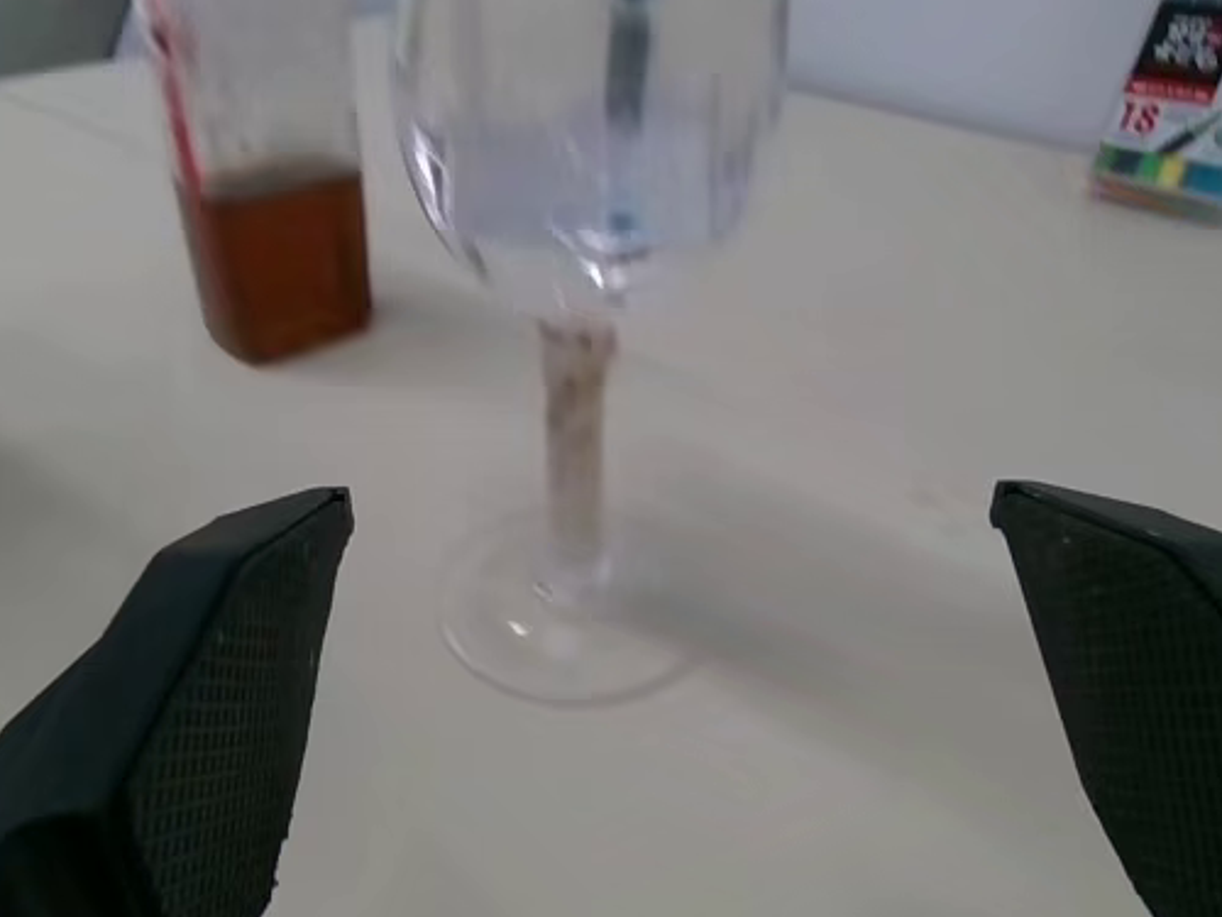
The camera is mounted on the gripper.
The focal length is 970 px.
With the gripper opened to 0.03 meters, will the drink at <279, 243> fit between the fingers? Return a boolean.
false
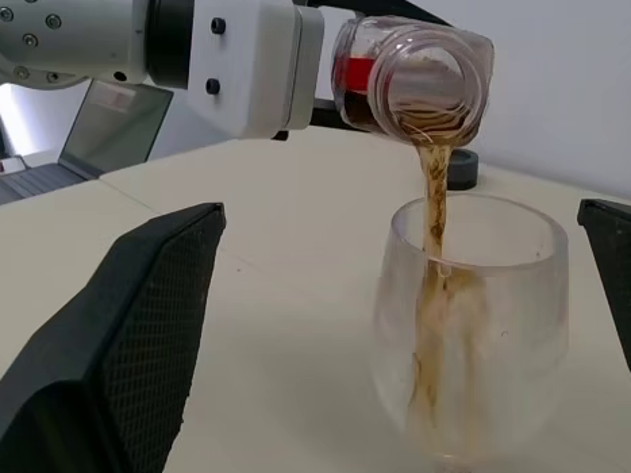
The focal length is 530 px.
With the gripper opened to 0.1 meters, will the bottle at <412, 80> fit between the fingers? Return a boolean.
true
